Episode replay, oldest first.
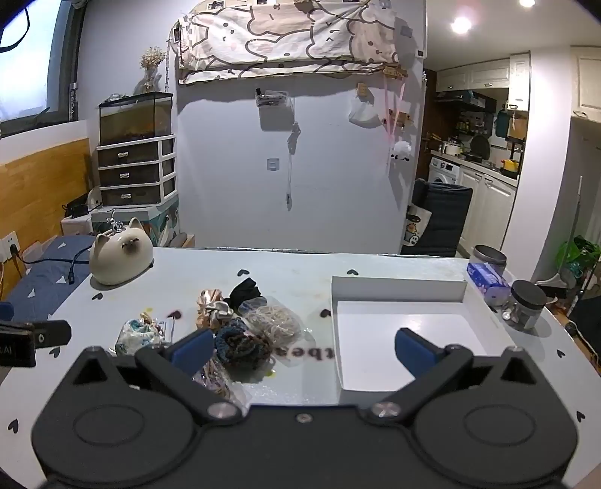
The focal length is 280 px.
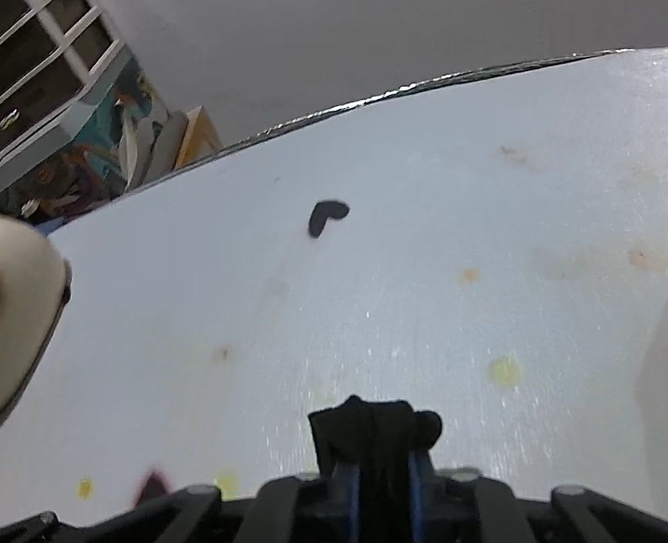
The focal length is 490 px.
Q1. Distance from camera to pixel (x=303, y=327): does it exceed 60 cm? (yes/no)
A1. No

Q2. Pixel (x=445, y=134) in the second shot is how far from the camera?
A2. That's 32.6 cm.

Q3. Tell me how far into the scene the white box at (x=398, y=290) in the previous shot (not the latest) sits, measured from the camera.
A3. 57.1 cm or so.

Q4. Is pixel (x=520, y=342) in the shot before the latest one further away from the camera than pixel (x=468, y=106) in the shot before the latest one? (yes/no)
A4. No

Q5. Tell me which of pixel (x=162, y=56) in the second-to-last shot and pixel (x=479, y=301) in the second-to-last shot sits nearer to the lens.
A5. Pretty sure it's pixel (x=479, y=301) in the second-to-last shot.

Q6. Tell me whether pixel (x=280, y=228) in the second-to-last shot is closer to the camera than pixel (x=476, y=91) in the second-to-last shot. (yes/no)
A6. Yes

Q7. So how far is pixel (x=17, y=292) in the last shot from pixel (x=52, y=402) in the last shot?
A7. Roughly 9.5 cm.

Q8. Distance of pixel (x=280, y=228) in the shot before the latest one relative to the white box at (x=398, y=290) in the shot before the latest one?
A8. Best guess: 90.9 cm.

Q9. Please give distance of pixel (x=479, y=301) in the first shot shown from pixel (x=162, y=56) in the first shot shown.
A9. 145.8 cm or so.

